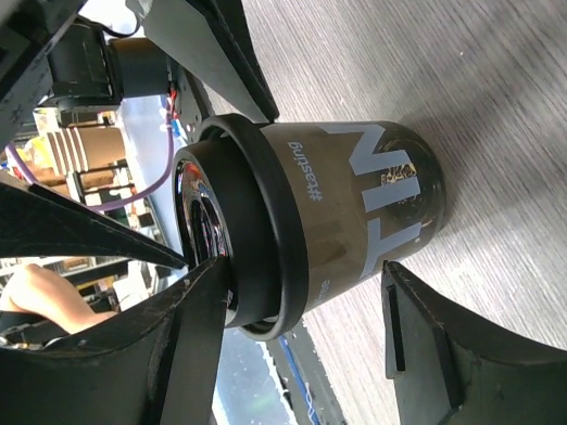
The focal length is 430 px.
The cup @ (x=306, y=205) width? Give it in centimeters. approximately 6.9 centimeters
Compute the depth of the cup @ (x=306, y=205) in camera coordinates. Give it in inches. approximately 5.4 inches
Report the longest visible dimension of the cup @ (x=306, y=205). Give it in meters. approximately 0.108 meters
